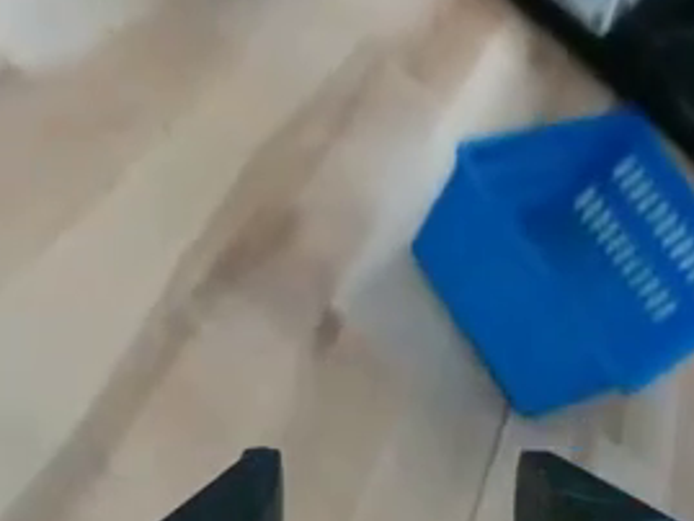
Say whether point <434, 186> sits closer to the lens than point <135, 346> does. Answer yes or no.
no

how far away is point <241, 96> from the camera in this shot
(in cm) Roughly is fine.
~36 centimetres

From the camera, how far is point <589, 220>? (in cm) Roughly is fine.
~44 centimetres

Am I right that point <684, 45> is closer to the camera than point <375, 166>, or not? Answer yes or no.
yes

